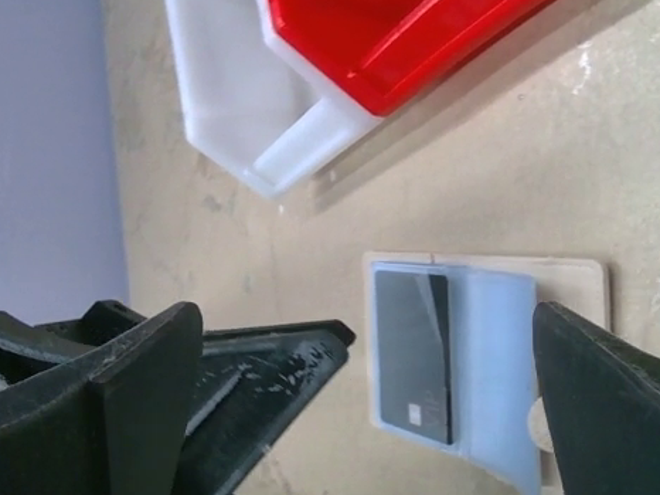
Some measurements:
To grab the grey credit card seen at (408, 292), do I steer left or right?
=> right
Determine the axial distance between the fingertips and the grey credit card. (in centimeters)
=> 10.3
